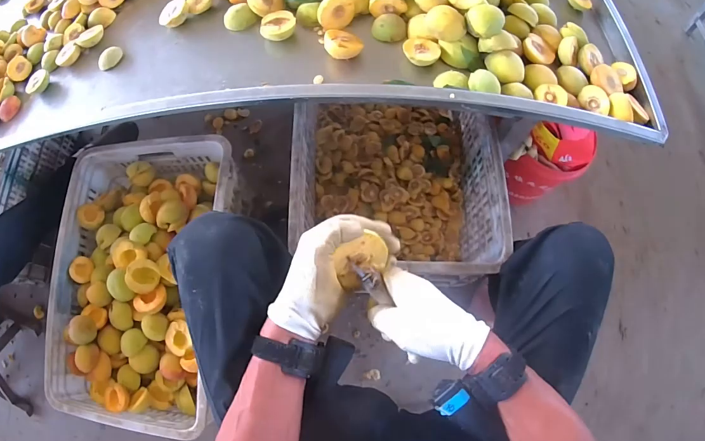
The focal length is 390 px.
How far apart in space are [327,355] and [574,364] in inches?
11.25

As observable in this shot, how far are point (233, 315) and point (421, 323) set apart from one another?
18.4 cm

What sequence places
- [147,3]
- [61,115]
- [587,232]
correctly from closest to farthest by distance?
[587,232], [61,115], [147,3]

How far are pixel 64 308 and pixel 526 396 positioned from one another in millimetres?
774

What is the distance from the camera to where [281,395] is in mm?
348

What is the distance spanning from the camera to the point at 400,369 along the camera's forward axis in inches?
31.19

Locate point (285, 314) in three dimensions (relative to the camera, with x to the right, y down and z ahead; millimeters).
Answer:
(-64, 90, 364)

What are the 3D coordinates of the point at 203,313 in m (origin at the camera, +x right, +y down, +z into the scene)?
(-0.152, 0.092, 0.368)

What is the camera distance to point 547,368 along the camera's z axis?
37.6 centimetres

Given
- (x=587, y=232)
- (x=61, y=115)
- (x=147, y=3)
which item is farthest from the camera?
(x=147, y=3)

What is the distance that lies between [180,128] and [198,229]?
2.390 ft

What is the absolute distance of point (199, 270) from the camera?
369mm

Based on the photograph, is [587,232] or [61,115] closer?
[587,232]

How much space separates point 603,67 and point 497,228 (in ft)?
1.128

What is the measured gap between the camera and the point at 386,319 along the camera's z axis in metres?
0.376

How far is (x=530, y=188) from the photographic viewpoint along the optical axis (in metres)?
0.776

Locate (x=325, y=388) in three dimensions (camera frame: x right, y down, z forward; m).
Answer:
(-0.029, 0.187, 0.406)

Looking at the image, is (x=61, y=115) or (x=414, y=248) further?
(x=414, y=248)

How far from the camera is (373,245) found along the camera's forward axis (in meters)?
0.411

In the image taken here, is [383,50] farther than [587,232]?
Yes

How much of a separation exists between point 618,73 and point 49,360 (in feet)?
3.745

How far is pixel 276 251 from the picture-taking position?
442mm

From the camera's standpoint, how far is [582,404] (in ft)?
2.477
